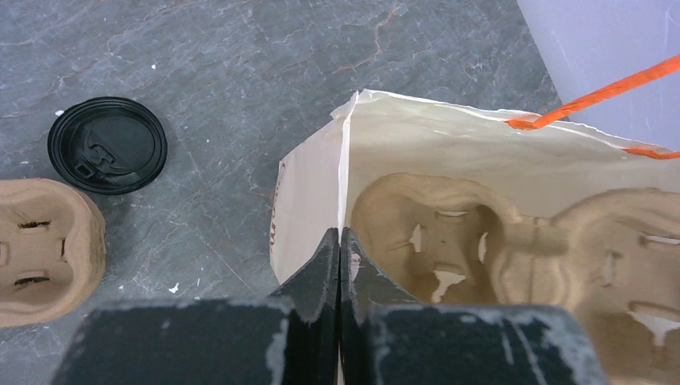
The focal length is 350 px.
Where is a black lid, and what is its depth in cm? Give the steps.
Position in the image: (107, 143)
Opposite edges: (107, 97), (107, 194)
Size in the image = 194 - 97 = 97 px
True size ≈ 9.3 cm
Distance from the camera = focal length * true size / size in the image = 350 * 9.3 / 97 = 33.6 cm
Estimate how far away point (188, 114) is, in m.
0.37
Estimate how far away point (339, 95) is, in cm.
42.8
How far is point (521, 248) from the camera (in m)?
0.18
